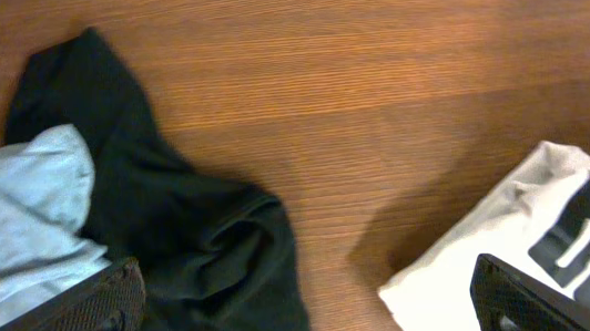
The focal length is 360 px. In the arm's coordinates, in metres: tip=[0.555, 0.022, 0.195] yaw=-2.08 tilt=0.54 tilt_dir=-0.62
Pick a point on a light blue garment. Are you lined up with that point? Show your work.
Light blue garment: pixel (24, 258)
Where the gripper would land: (292, 209)
Offset right in the image ≈ -0.178 m
Offset up in the image ≈ -0.030 m
Image right, in the arm's axes = (cos(yaw), sin(yaw)) = (cos(-2.08), sin(-2.08)) = (-0.487, -0.873)
Image up, in the arm's axes = (-sin(yaw), cos(yaw)) = (0.873, -0.487)
Move = offset right · image right + offset up · image up = -0.178 · (-0.487, -0.873) + (-0.030) · (0.873, -0.487) = (0.060, 0.170) m
Target = tip + move = (0.555, 0.022) + (0.060, 0.170) = (0.615, 0.192) m
Length of the move = √(0.060² + 0.170²) = 0.180 m
Lined up (within 0.02 m)? 0.180 ≥ 0.02, so no
